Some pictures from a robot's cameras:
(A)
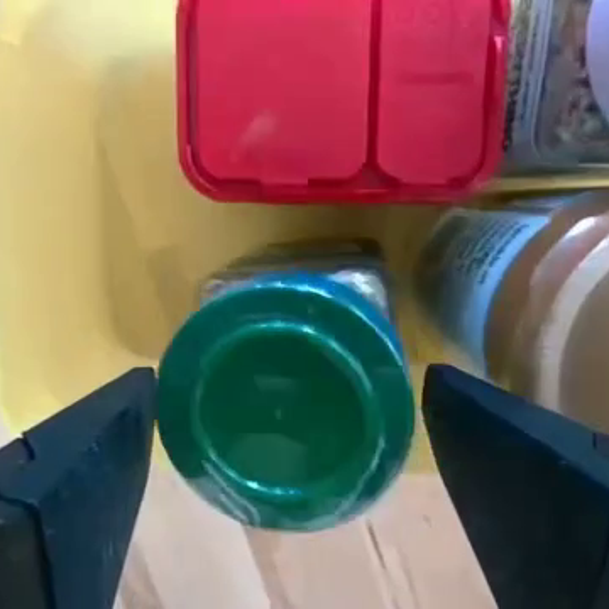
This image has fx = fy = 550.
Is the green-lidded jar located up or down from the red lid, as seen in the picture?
down
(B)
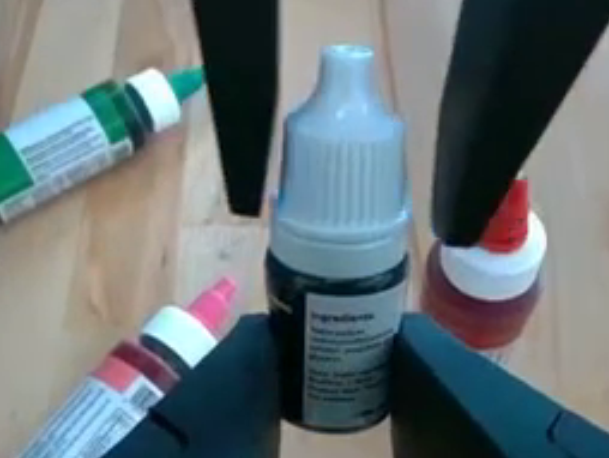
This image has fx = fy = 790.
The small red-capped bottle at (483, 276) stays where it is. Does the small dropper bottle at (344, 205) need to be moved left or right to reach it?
right
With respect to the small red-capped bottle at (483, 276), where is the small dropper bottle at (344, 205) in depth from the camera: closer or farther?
closer
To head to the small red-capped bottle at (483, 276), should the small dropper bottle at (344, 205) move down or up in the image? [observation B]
down
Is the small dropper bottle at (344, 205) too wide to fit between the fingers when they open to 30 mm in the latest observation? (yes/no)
no
